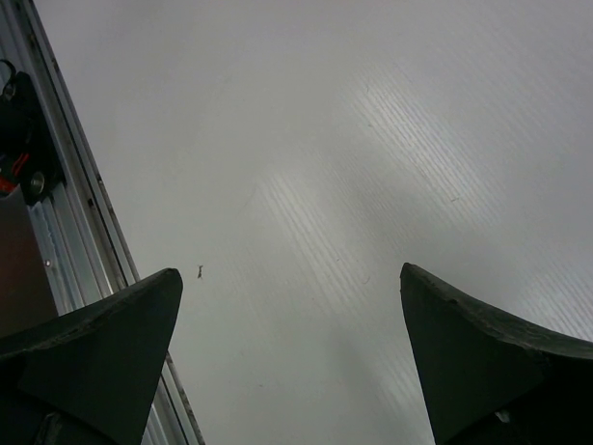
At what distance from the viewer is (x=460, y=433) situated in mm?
92

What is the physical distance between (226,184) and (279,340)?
147 mm

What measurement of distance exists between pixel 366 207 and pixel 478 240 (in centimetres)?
8.1

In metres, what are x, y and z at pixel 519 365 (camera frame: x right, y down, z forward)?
(0.040, 0.026, 0.067)

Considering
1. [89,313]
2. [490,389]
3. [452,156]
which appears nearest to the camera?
[490,389]

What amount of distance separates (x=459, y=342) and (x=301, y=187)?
0.770 feet

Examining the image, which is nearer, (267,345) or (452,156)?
(452,156)

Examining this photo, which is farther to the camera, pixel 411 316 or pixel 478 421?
pixel 411 316

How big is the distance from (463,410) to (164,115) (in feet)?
1.302

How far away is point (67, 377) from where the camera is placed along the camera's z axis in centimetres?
7.8

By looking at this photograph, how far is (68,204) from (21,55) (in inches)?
10.69

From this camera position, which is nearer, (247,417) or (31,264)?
(247,417)

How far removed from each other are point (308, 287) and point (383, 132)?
13.3 centimetres

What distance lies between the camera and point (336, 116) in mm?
311

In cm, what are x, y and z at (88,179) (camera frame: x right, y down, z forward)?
(-25.3, -5.3, 46.5)

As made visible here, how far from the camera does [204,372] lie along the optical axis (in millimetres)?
338

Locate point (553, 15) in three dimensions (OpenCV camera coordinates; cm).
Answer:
(16.9, -13.5, 24.6)

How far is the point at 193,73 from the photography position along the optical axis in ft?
1.293

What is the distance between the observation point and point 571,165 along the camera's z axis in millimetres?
230

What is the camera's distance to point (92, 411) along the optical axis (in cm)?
8.7

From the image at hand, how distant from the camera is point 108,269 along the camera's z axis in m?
0.417

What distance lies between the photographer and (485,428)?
0.262 ft

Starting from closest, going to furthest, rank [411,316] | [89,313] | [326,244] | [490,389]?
[490,389], [89,313], [411,316], [326,244]
